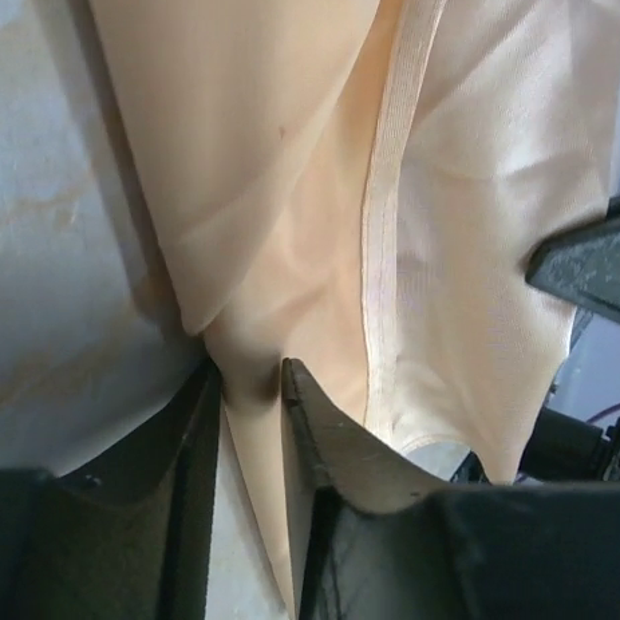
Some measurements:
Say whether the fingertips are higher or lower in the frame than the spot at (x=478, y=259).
Lower

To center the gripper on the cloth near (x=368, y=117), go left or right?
Right

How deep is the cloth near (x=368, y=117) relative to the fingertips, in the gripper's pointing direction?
2.1 inches

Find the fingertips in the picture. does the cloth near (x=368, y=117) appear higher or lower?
Higher

